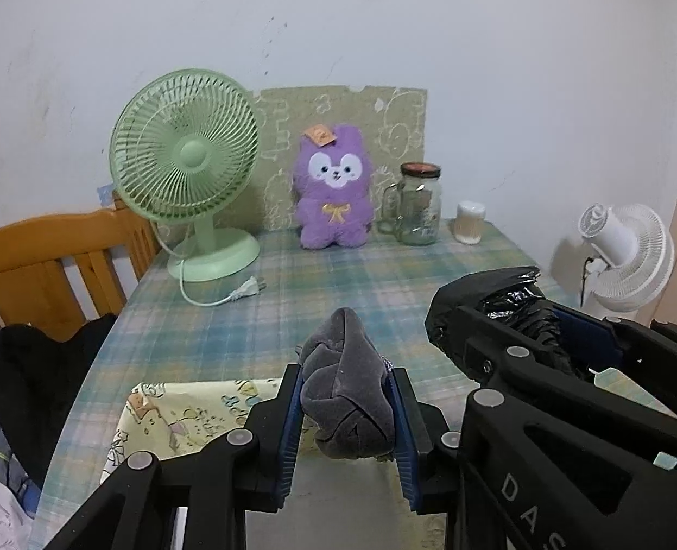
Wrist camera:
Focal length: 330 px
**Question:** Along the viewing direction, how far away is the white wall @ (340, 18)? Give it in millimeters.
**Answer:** Looks like 472 mm.

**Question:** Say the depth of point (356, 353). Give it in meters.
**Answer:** 0.105 m from the camera.

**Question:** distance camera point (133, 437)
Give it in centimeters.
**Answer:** Estimated at 17.4 cm.

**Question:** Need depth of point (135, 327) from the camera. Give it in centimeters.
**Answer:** I'd say 40.7 cm.

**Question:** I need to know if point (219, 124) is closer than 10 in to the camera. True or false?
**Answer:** False

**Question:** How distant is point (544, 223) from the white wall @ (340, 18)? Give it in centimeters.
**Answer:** Estimated: 68.1 cm.

